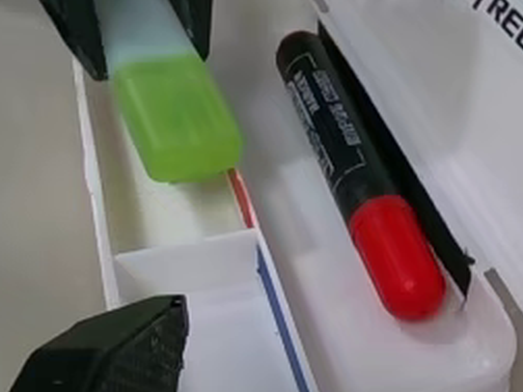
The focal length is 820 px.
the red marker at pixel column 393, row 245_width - 1.5 centimeters.
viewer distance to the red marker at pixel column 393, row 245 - 19.4 centimeters.
